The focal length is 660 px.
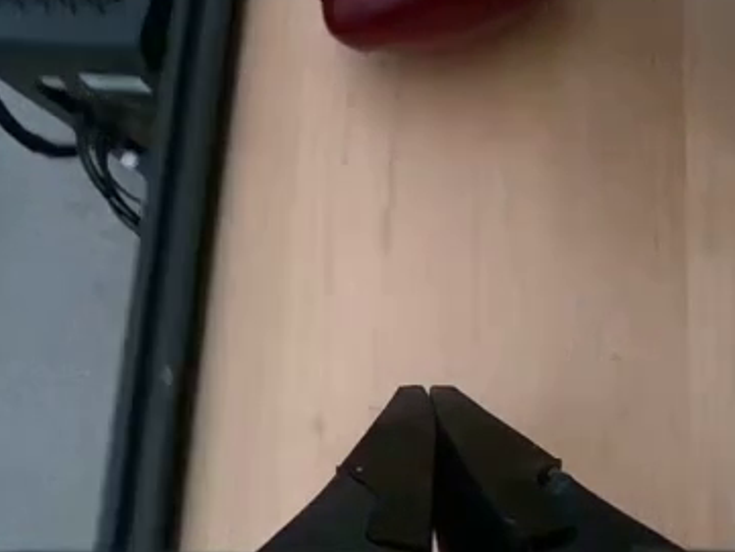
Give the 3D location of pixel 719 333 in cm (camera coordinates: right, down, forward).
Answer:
(10.6, 1.7, 19.5)

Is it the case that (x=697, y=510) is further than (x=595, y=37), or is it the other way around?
(x=595, y=37)

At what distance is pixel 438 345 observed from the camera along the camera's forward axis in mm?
213

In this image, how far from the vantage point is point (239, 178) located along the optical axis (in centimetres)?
24.3

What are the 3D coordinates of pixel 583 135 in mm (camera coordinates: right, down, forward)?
(71, -46, 219)

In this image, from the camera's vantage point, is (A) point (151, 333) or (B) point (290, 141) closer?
(A) point (151, 333)

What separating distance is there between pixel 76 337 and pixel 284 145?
3.614 ft

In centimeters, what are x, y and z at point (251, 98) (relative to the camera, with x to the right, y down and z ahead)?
(-4.3, -6.6, 25.0)

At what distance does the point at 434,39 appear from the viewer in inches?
8.32

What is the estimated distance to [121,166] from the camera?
90.1 centimetres

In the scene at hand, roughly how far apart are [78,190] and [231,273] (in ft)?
3.828

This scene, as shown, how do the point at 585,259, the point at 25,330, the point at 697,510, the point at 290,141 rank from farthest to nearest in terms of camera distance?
the point at 25,330
the point at 290,141
the point at 585,259
the point at 697,510

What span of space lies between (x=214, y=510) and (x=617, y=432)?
5.18 inches

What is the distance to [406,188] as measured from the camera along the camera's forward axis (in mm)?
229

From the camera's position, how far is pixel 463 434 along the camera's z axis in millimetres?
84

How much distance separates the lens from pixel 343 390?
0.216 meters

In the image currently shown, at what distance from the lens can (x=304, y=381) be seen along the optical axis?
8.66 inches

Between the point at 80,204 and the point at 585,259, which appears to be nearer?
the point at 585,259

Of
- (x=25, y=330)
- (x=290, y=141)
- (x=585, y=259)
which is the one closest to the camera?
(x=585, y=259)

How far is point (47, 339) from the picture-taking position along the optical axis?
1.223 meters

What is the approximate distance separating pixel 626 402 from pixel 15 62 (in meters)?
0.725

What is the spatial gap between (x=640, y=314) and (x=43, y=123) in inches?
47.81

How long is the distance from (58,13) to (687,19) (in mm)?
608
